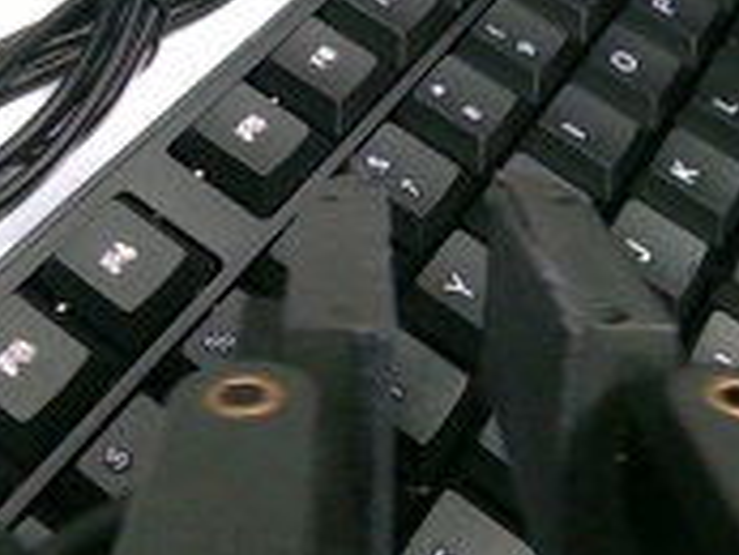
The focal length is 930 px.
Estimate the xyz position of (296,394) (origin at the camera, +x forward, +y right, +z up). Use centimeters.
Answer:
(7.2, -0.6, -0.9)

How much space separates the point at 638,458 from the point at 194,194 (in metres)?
0.083

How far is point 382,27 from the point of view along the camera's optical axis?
15.6cm

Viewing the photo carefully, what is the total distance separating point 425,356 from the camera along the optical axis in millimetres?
129

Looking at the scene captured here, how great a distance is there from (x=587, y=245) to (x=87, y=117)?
0.099 meters

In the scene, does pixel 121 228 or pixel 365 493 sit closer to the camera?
pixel 365 493

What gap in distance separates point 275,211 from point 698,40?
0.087 metres

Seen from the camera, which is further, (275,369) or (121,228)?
(121,228)

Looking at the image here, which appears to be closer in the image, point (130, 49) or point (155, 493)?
point (155, 493)

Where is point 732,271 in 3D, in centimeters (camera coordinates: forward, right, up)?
(14.6, 5.7, 0.1)

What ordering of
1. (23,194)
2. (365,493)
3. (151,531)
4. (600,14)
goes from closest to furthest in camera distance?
(151,531), (365,493), (23,194), (600,14)

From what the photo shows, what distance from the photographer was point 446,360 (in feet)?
0.429

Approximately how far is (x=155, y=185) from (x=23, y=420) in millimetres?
40

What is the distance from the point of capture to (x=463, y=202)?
0.147 m

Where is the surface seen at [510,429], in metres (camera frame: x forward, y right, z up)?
(0.093, 0.014, -0.015)

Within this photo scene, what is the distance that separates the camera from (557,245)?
0.087 metres

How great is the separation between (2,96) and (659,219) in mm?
114

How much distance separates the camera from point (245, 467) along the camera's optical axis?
2.54 inches

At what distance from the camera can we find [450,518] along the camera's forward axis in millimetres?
119

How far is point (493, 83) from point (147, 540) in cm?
11.3

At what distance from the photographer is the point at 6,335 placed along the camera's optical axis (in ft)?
0.392

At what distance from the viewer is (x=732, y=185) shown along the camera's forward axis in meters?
0.153

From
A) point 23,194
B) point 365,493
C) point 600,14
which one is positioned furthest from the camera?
point 600,14
